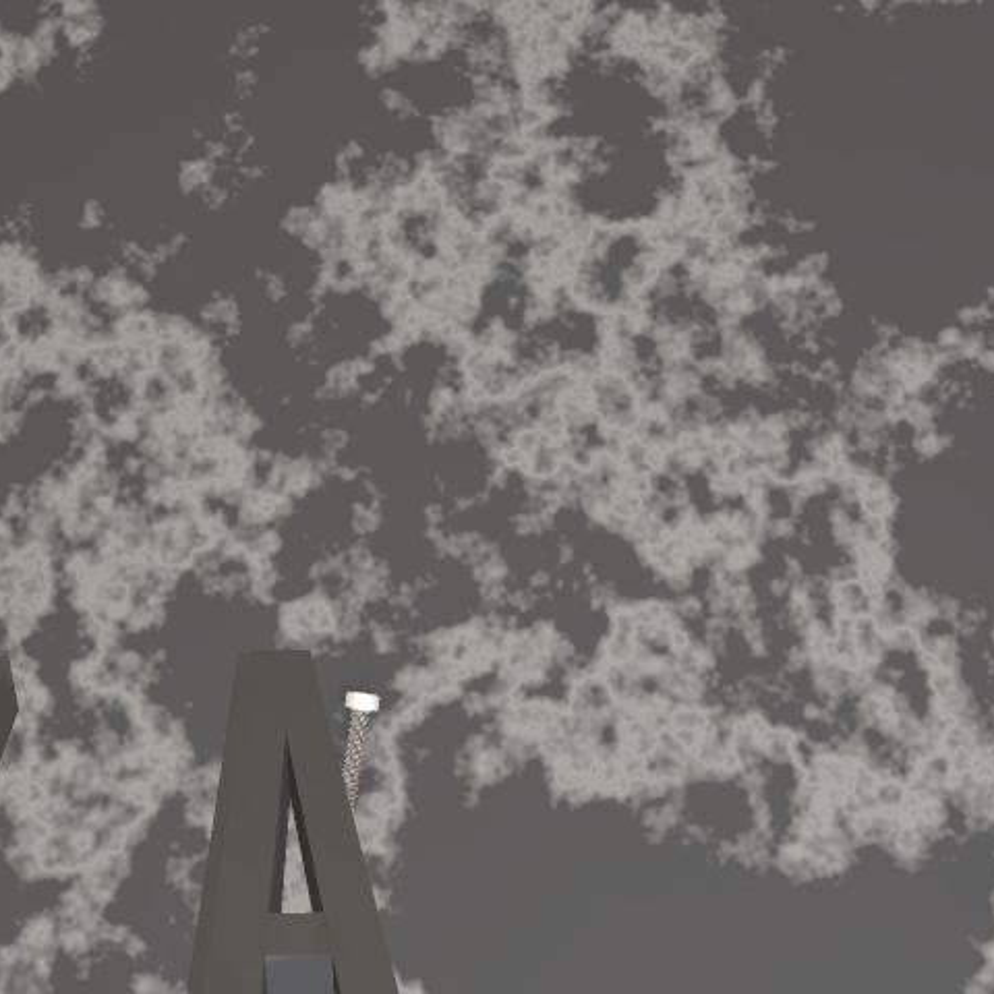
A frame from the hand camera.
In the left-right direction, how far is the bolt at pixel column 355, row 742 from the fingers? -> 12 mm right
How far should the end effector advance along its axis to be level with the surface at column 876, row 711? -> 216 mm
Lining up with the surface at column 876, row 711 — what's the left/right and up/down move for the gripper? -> 157 mm right and 174 mm down
